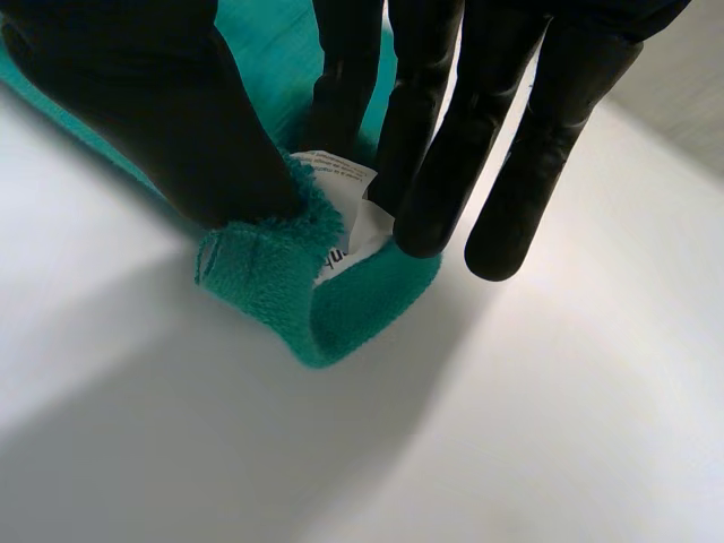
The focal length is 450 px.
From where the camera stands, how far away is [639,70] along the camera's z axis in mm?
579

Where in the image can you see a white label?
(344,205)

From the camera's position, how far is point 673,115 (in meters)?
0.578

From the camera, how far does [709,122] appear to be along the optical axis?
559mm

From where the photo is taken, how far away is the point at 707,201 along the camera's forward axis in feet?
1.622

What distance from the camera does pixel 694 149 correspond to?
57.9 cm

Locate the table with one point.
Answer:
[509, 429]

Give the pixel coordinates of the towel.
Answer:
(283, 283)
